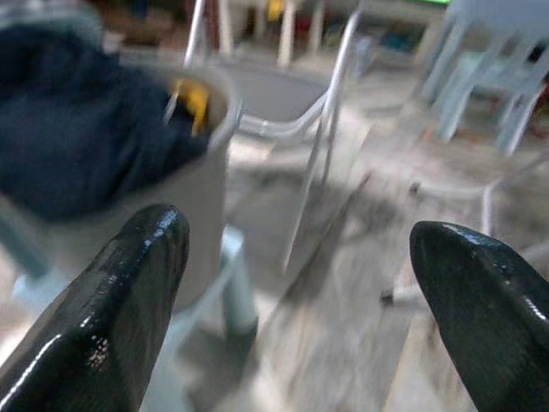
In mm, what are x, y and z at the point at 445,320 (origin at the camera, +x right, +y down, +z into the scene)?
(42, 28, 86)

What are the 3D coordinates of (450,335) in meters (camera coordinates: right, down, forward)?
(0.042, 0.031, 0.084)

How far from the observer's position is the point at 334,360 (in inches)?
32.28

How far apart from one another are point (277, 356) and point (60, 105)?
693mm

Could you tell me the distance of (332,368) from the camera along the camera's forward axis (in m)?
0.805

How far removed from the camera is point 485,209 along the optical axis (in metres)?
1.021

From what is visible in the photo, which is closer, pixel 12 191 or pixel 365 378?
pixel 12 191

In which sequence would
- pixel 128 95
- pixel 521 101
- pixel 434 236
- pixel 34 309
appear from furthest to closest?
pixel 521 101 > pixel 34 309 > pixel 128 95 > pixel 434 236

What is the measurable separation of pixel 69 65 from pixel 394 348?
850mm

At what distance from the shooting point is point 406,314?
91.0 centimetres

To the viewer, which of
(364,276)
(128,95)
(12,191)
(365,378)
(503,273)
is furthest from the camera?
(364,276)

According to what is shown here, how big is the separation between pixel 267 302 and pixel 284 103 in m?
0.504

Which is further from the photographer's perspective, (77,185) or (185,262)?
(77,185)

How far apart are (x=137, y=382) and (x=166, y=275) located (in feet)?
0.077

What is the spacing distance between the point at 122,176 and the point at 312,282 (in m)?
0.747

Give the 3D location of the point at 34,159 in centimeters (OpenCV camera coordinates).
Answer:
(-19.0, -3.7, 27.9)

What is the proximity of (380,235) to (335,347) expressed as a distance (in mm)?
403

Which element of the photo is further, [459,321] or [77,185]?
[77,185]

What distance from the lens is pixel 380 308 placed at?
3.021ft

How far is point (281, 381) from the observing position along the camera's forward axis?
2.572 feet

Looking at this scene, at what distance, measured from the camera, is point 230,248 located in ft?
2.192

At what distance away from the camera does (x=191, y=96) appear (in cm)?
52.6

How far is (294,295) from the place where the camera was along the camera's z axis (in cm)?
93.4
